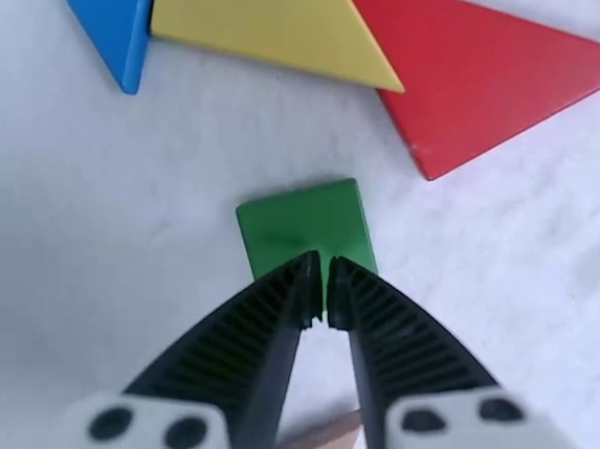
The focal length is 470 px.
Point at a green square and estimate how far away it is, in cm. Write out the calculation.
Location: (304, 227)
Opposite edges: (247, 253), (366, 224)
Apparent span = √((366 − 247)² + (253 − 224)²) = 122 px
Real span ≈ 3.5 cm
Distance = focal length × real span / apparent span = 470 × 3.5 / 122 = 13.5 cm
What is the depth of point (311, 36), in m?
0.122
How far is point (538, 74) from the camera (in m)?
0.128
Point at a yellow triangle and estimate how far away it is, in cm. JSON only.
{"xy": [261, 9], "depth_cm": 12.0}
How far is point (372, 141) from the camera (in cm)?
13.6
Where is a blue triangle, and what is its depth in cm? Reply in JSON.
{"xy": [104, 4], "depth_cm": 12.1}
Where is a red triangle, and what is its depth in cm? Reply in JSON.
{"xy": [480, 66], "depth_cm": 12.7}
